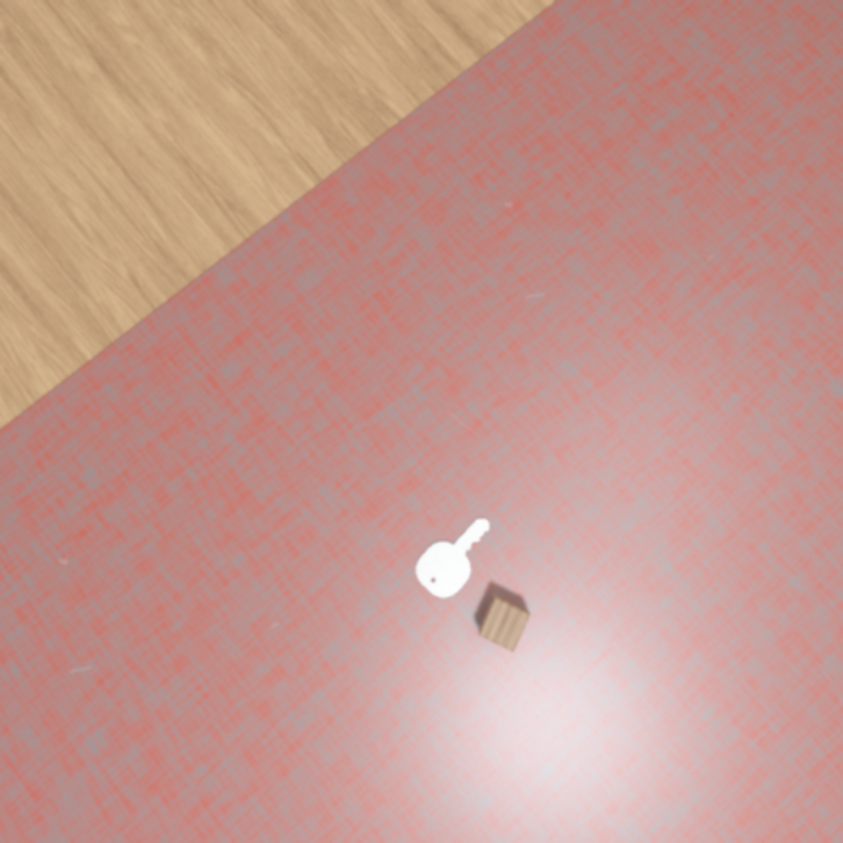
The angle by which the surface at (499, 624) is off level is 0 deg.
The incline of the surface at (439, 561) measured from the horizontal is 0 deg.
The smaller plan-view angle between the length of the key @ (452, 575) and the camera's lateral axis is 46 deg.
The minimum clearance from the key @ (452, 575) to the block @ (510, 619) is 18 millimeters.
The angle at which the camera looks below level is 79 deg.
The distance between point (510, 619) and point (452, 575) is 43 millimeters.
